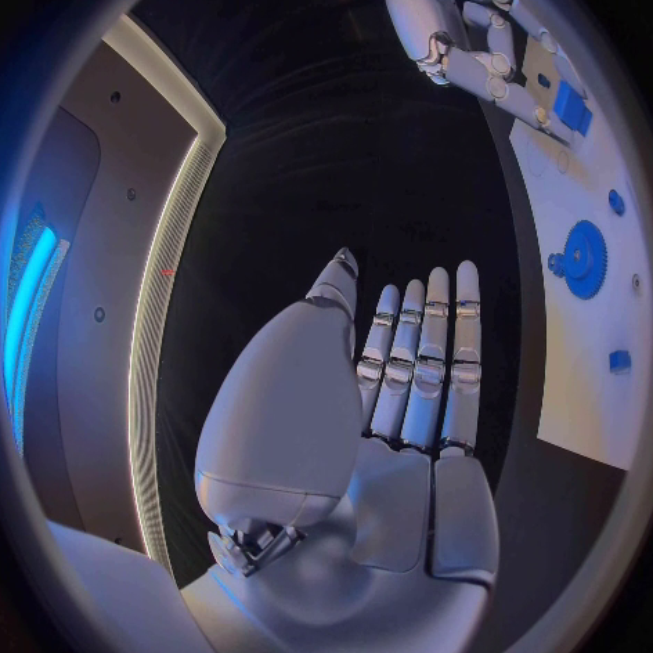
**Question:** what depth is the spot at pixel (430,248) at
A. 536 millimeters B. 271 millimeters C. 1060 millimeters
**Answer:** A.

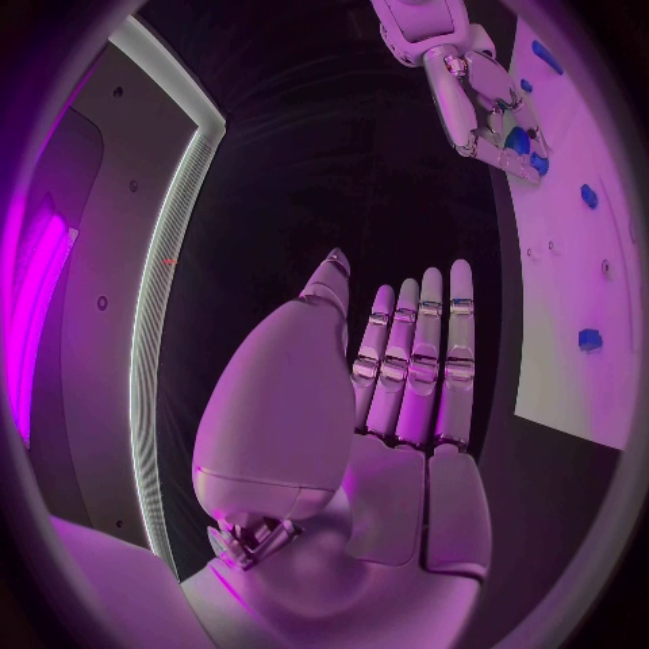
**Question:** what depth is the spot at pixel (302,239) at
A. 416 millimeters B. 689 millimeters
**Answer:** B.

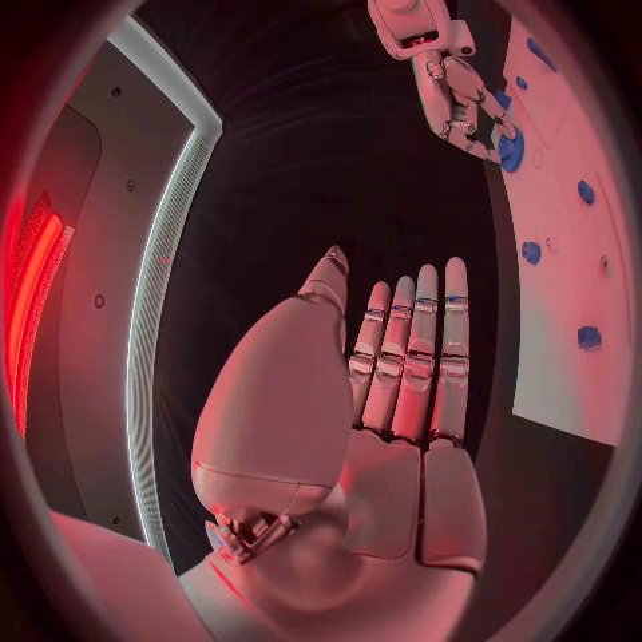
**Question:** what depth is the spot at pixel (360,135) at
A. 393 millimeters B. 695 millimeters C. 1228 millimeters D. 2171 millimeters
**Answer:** B.

